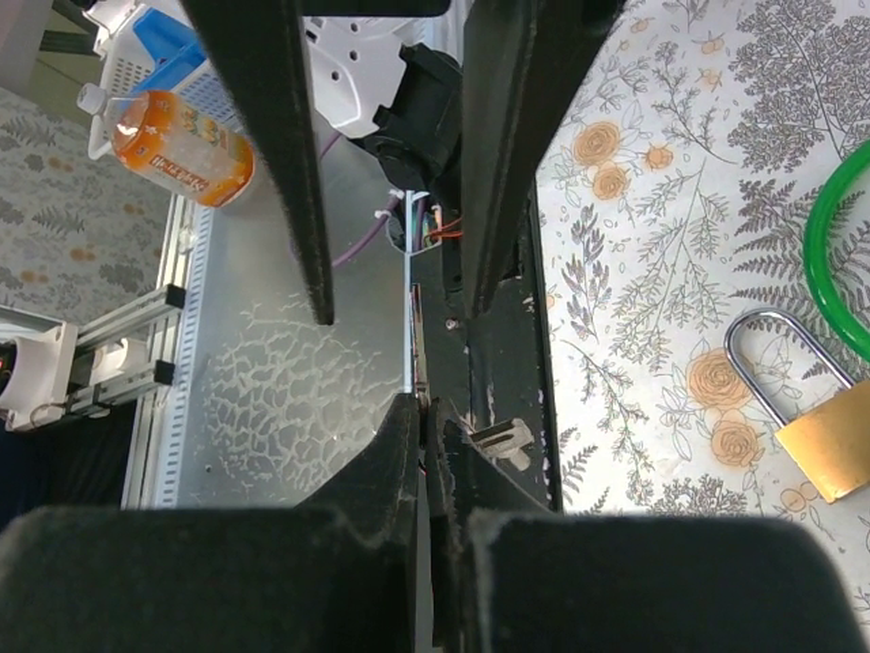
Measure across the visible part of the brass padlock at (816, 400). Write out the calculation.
Real span ≈ 5.2 cm
Opposite edges: (776, 436), (847, 374)
Apparent span = √((847 - 776)² + (436 - 374)²) = 94 px
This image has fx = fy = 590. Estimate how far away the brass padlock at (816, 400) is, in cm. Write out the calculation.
Depth = focal length · real span / apparent span = 590 · 5.2 / 94 = 32.6 cm
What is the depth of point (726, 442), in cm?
35.8
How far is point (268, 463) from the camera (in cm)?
59.5
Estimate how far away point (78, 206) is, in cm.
201.3
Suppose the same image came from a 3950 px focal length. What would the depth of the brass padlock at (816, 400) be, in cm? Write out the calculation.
Depth = focal length · real span / apparent span = 3950 · 5.2 / 94 = 218.5 cm
